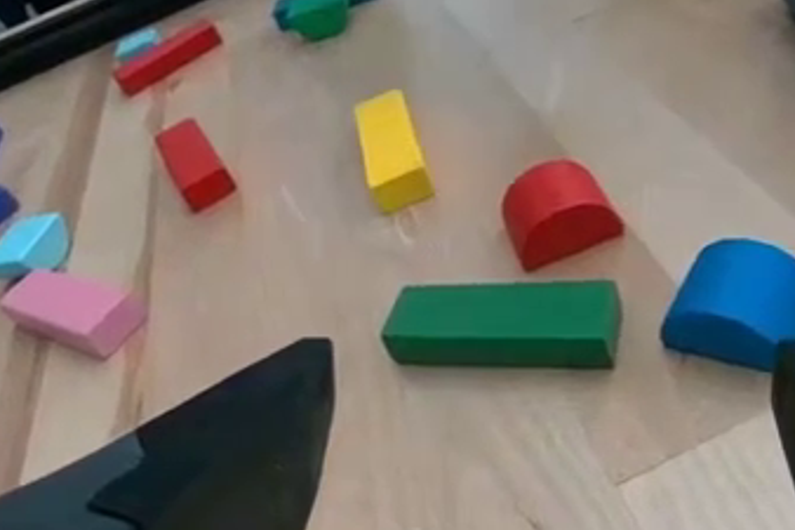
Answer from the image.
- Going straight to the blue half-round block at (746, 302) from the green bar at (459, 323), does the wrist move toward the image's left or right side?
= right
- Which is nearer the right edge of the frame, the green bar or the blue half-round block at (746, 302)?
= the blue half-round block
